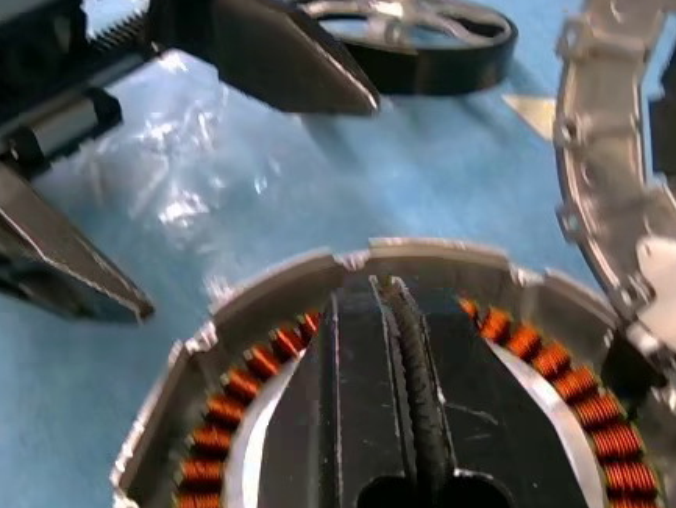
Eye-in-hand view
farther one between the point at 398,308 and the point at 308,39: the point at 308,39
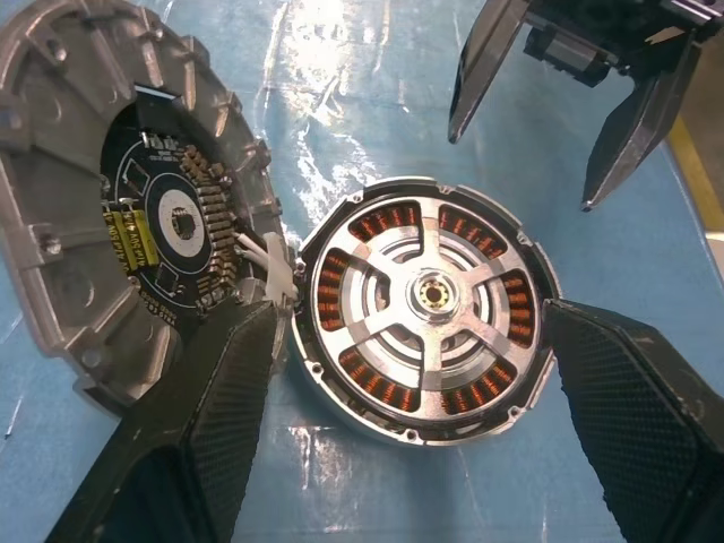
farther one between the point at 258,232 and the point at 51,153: the point at 258,232
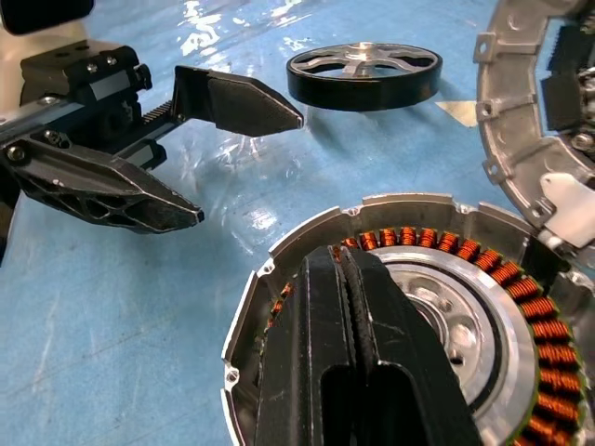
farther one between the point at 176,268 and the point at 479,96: the point at 176,268
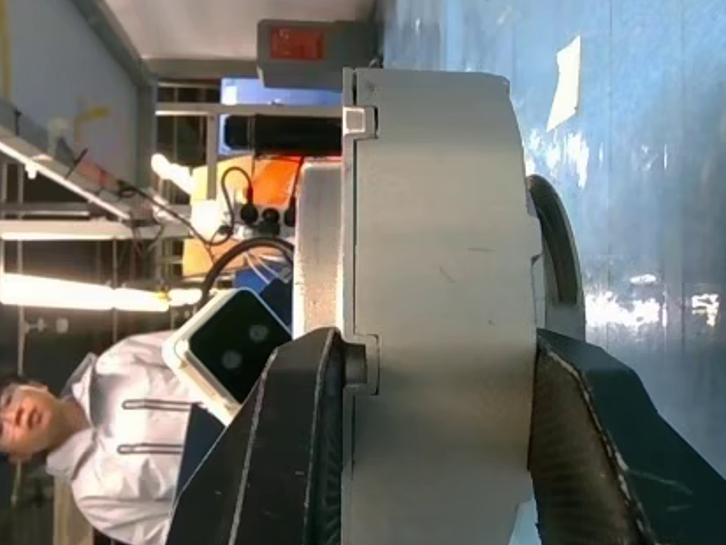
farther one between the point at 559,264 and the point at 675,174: the point at 675,174
